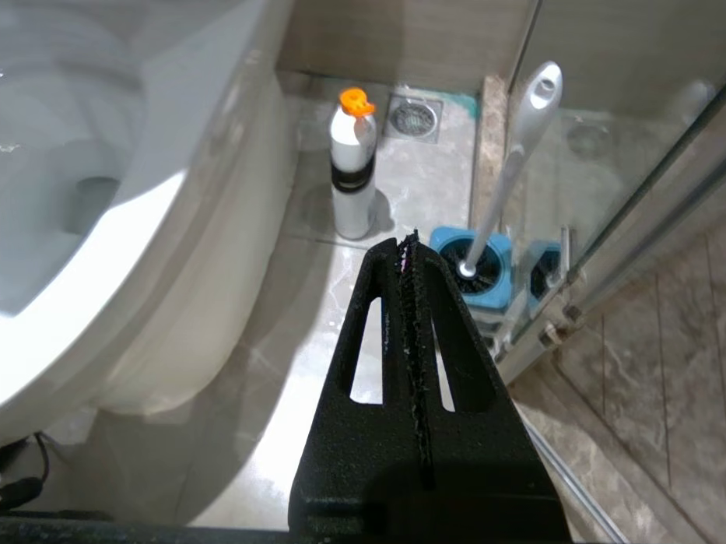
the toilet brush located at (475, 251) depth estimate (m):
0.54
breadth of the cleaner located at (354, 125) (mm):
55
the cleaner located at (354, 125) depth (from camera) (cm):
58
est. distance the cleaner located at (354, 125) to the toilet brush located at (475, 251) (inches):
8
